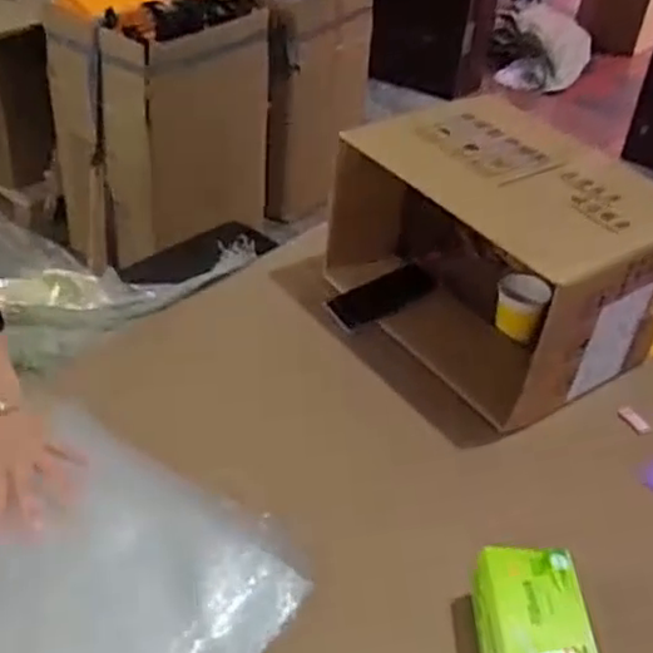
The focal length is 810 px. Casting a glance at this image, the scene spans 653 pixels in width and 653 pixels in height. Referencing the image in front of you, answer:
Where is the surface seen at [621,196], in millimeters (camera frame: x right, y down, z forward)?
(355, -157, 987)

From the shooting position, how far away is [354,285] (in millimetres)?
1145

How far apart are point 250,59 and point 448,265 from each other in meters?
1.124

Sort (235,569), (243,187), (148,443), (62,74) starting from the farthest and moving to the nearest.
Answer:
(243,187)
(62,74)
(148,443)
(235,569)

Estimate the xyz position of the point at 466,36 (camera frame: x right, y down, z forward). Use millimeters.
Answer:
(456, -939, 2686)

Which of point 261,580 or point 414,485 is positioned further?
point 414,485

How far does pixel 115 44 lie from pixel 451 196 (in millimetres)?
1053

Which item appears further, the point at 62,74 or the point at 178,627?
the point at 62,74

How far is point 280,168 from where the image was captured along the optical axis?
2.134m

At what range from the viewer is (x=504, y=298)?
3.524 feet

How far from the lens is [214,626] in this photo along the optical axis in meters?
0.750

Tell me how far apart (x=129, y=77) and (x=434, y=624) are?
1.316 meters

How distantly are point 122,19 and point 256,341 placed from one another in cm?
92.6

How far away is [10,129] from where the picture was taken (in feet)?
6.992

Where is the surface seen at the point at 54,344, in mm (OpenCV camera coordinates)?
(-354, 23, 1061)

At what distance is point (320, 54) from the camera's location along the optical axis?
85.65 inches

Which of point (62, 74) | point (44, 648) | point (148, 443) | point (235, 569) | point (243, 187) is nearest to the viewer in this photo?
point (44, 648)

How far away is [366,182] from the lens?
1.124 m

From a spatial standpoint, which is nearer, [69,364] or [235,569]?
[235,569]

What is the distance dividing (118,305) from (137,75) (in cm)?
77.6

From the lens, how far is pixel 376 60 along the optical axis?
9.317 feet

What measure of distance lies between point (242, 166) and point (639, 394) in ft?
4.463

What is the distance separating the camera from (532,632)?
0.684m
